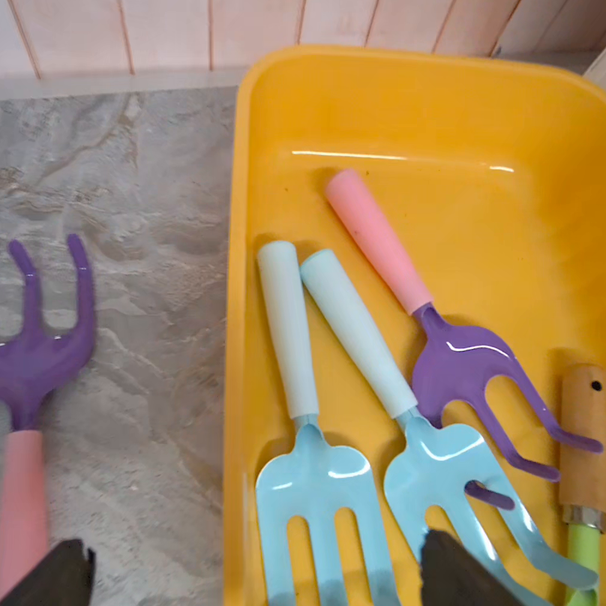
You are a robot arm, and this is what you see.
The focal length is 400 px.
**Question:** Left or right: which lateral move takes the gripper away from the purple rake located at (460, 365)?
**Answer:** left

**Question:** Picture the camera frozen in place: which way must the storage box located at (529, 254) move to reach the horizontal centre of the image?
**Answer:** left

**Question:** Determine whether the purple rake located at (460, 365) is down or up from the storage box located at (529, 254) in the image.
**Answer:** down

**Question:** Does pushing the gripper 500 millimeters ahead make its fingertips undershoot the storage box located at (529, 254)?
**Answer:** nope

